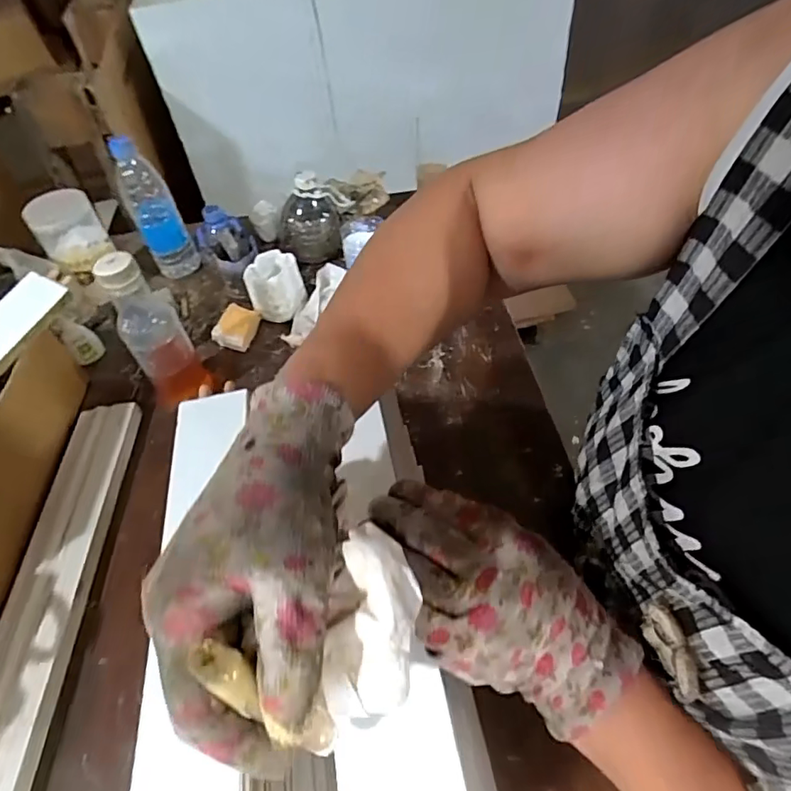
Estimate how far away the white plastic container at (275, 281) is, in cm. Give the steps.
Edge pixels: (263, 252), (287, 322)
Actual size ~ 10.6 cm
Size in pixels = sqrt((287 - 263)**2 + (322 - 252)**2) = 74 px
Focal length ~ 540 px
Distance = focal length * actual size / size in pixels = 540 * 10.6 / 74 = 77.4 cm
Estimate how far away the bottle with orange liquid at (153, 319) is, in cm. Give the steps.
Edge pixels: (110, 252), (191, 399)
Actual size ~ 19.4 cm
Size in pixels = sqrt((191 - 110)**2 + (399 - 252)**2) = 168 px
Distance = focal length * actual size / size in pixels = 540 * 19.4 / 168 = 62.4 cm
